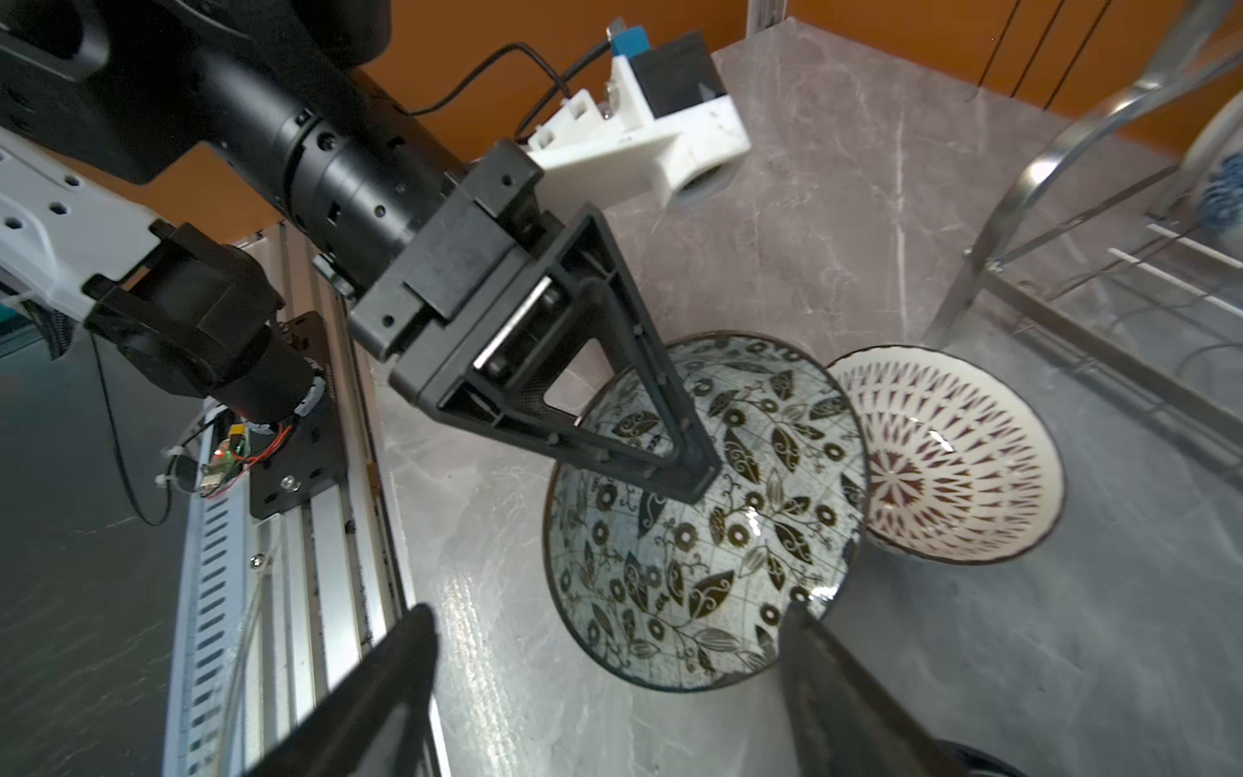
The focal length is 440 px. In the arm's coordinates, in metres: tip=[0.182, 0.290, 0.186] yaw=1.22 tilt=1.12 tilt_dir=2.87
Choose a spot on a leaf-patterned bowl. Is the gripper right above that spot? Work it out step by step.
Leaf-patterned bowl: at (675, 581)
Where the gripper would land: (641, 666)
Gap right in the image ≈ 0.013 m
Gap up in the image ≈ 0.027 m
Image right, in the arm's axes = (cos(yaw), sin(yaw)) = (cos(1.22), sin(1.22)) = (0.344, 0.939)
Image up, in the arm's axes = (-sin(yaw), cos(yaw)) = (-0.939, 0.344)
Move = gap right × image right + gap up × image up = 0.013 × (0.344, 0.939) + 0.027 × (-0.939, 0.344) = (-0.021, 0.021) m
Target = tip + move = (0.182, 0.290) + (-0.021, 0.021) = (0.161, 0.311) m
Distance to move = √((-0.021)² + 0.021²) = 0.030 m
Lined up (within 0.02 m)? 0.030 ≥ 0.02, so no
